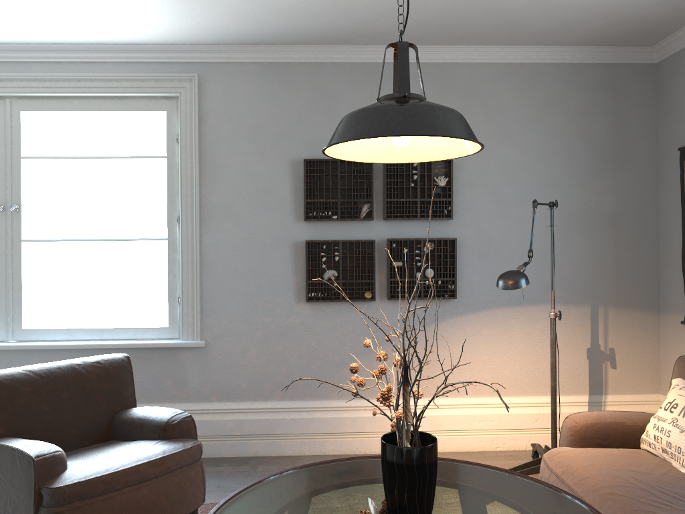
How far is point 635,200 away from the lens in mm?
4114

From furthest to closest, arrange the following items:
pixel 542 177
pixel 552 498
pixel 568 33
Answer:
1. pixel 542 177
2. pixel 568 33
3. pixel 552 498

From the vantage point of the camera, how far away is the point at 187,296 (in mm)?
3973

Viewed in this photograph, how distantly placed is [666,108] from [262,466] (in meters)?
3.58

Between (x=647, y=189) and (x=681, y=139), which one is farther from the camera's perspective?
(x=647, y=189)

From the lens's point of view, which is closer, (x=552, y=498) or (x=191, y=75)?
(x=552, y=498)

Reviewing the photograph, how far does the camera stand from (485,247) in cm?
407

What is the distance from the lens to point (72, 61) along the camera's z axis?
397cm

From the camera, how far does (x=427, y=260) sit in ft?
13.2

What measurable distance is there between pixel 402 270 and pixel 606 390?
1.65 m

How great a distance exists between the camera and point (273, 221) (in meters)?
4.01

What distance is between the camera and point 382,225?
4.05 m

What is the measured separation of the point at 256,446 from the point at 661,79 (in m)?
3.72

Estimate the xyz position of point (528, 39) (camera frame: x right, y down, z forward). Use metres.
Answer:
(1.21, -1.40, 3.88)

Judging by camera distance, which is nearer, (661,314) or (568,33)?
(568,33)

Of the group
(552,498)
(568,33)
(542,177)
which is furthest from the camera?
(542,177)

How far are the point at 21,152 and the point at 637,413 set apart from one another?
405cm

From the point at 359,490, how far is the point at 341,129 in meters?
1.29

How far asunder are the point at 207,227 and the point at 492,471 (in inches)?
97.3

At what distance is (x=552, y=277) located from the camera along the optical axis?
10.8ft

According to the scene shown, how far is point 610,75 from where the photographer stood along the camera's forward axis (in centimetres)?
411

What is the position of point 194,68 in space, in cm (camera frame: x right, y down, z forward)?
(-99, -124, 400)

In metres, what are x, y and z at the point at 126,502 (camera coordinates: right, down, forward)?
(-0.91, 1.04, 2.48)
